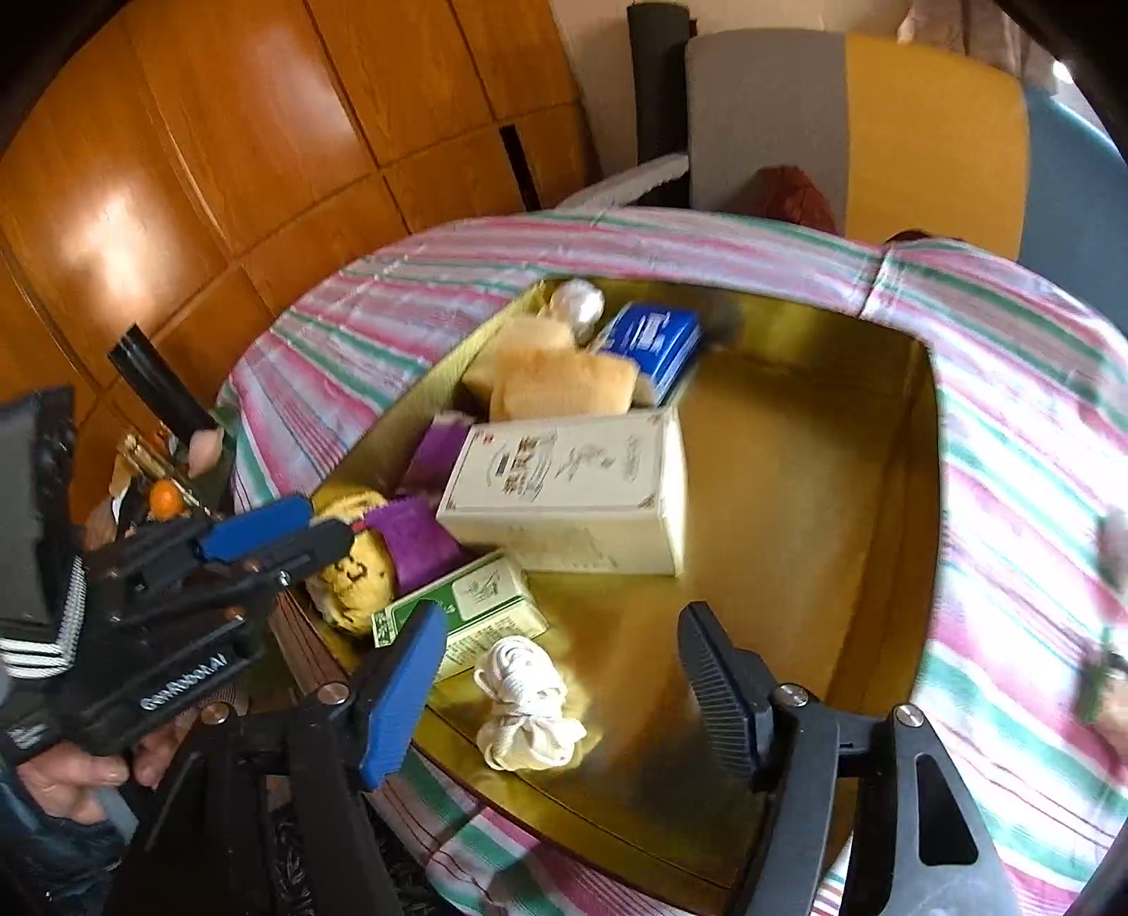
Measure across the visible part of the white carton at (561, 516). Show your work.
Real size ≈ 6.6 cm
Edges: (560, 572), (564, 418)
Apparent size = √((564 − 560)² + (572 − 418)²) = 154 px
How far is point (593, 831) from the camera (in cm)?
12.0
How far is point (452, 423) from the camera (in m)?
0.238
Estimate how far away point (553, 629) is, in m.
0.185
